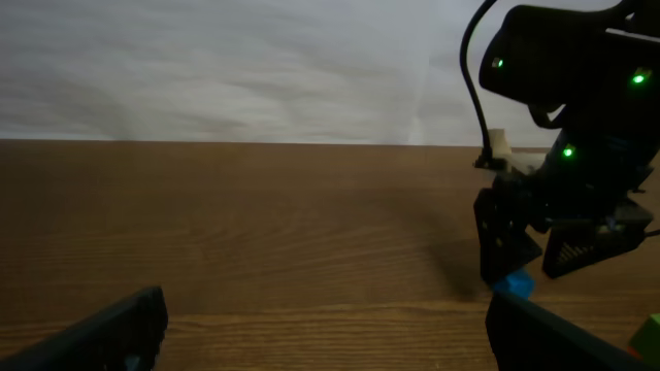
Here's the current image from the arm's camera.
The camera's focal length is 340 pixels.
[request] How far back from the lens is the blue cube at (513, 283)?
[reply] 0.318 m or so.
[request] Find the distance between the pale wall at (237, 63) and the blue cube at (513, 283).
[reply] Somewhere around 0.495 m.
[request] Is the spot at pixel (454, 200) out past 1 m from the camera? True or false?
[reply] false
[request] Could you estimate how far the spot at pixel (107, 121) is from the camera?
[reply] It's 0.566 m away.
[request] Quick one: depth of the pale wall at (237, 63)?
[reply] It's 0.549 m away.
